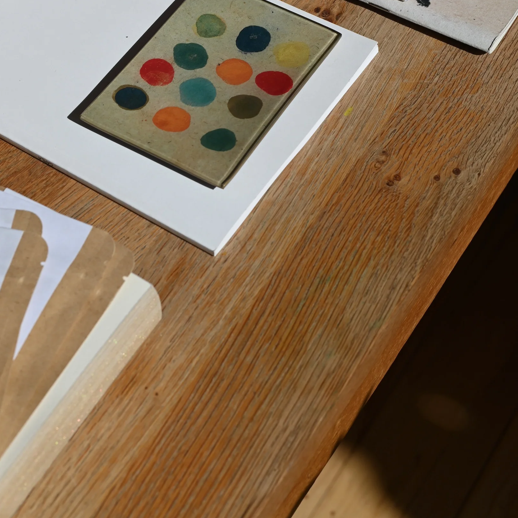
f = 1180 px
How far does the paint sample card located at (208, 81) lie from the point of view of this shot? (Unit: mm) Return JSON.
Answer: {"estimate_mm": 561}
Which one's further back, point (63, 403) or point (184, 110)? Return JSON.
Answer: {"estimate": "point (184, 110)"}
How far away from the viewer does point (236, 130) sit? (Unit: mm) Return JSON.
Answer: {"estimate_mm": 548}
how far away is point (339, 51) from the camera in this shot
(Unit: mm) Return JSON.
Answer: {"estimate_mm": 580}
